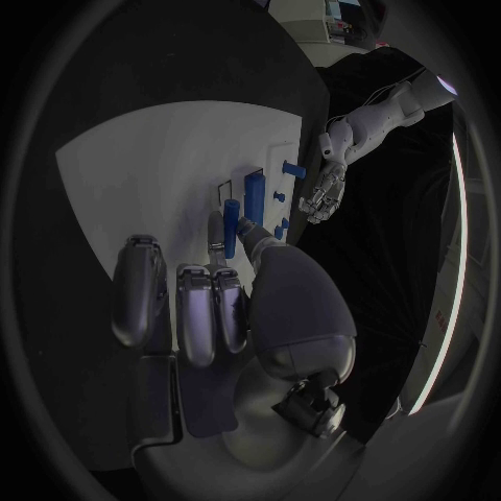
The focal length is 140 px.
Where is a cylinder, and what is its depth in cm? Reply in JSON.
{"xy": [255, 183], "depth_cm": 16.1}
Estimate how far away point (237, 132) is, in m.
0.149
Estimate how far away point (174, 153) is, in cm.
10.2
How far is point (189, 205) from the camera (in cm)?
13.5
